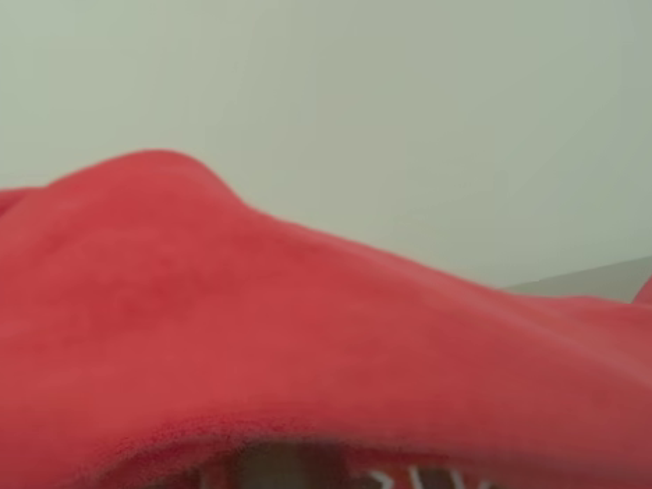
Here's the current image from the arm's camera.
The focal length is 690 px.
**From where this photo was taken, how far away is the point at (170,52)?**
22.4 inches

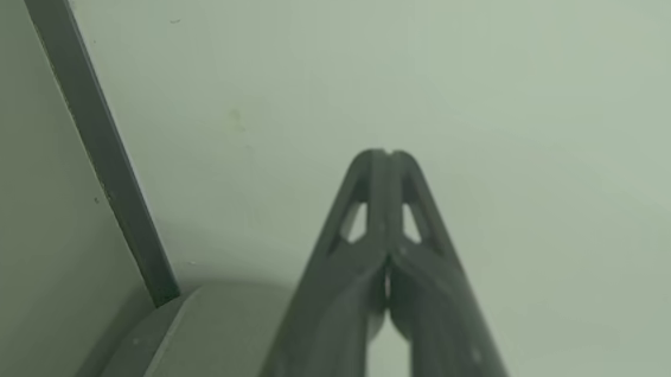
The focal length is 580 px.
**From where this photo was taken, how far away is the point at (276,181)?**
25.9 inches

